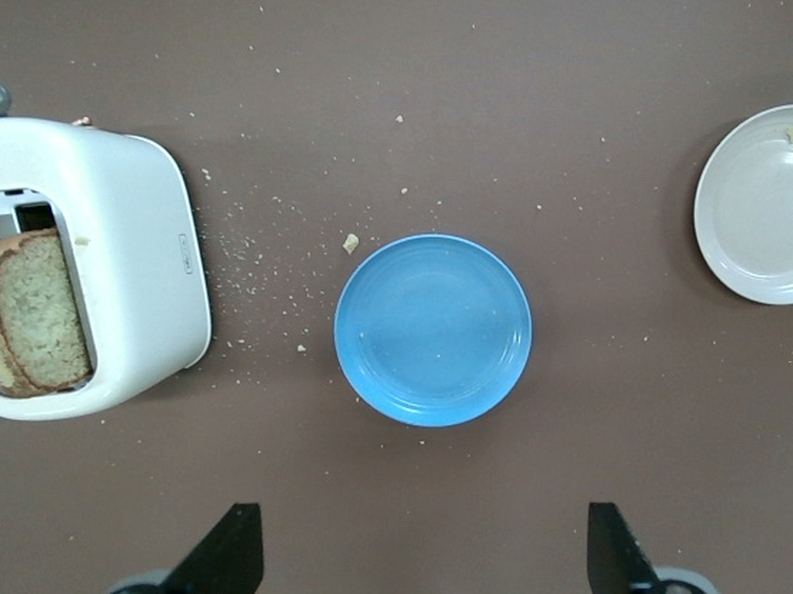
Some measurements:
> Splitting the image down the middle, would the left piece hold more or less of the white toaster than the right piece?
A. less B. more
B. more
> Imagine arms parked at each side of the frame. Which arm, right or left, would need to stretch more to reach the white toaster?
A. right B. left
A. right
